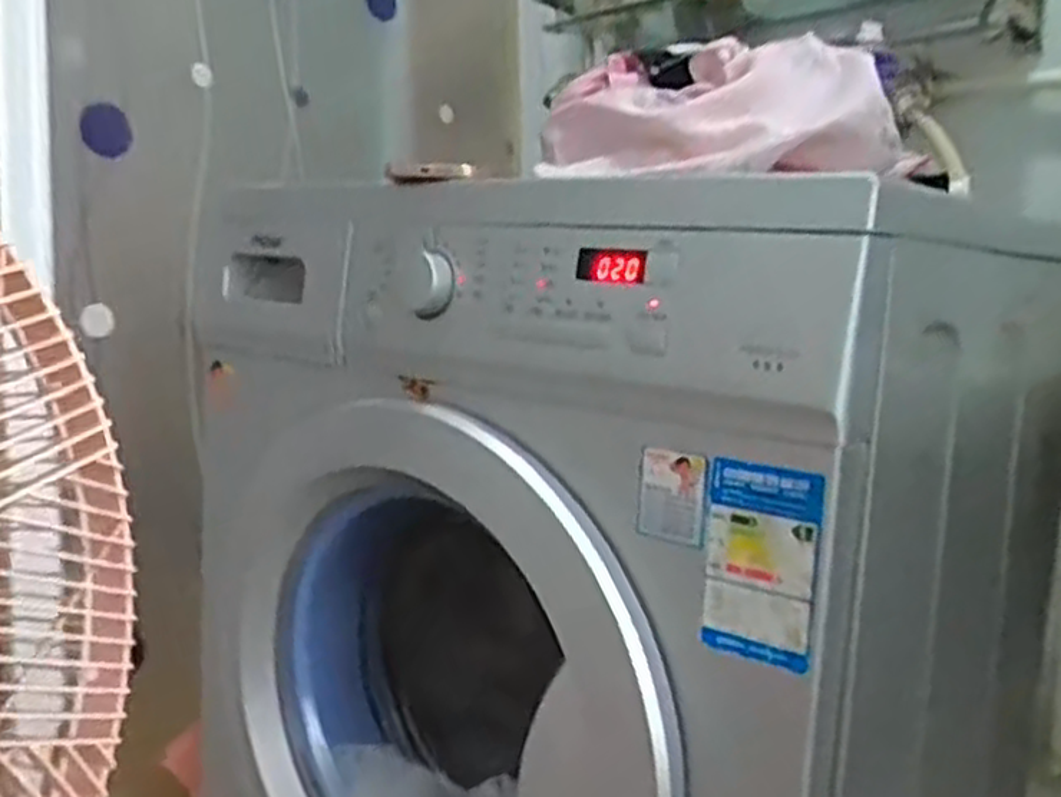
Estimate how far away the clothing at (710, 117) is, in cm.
68.9
